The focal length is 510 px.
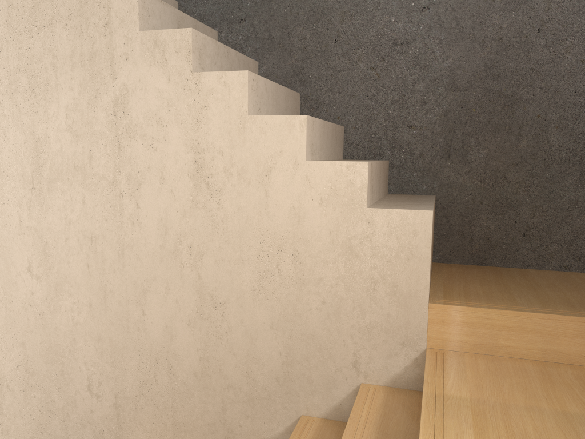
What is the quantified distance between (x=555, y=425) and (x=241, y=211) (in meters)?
1.34

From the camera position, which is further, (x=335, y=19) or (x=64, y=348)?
(x=335, y=19)

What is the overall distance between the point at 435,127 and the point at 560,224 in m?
0.79

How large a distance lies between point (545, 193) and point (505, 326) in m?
0.95

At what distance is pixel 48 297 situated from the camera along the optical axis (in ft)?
8.12

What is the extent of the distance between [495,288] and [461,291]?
7.0 inches

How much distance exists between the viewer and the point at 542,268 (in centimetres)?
257

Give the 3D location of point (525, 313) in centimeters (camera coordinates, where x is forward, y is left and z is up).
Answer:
(186, -86, -35)

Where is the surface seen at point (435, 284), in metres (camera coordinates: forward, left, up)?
(2.24, -0.63, -0.29)

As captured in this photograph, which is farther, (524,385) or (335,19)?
(335,19)

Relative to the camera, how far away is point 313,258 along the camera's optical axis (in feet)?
6.79

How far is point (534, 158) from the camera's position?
99.3 inches

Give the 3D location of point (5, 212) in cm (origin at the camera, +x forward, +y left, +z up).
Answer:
(249, 141, 4)

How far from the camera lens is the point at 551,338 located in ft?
6.07

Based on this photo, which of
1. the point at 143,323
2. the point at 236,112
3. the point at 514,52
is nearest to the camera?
the point at 236,112

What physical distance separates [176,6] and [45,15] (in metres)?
0.85

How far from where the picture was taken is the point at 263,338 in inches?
85.7

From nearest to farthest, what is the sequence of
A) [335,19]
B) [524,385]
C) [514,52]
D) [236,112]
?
[524,385] → [236,112] → [514,52] → [335,19]

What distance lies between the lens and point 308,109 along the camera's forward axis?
2816 millimetres

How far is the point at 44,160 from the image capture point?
7.83 ft

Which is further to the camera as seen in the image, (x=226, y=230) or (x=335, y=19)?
(x=335, y=19)

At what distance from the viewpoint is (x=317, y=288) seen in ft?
6.83

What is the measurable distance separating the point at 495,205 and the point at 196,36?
5.49ft
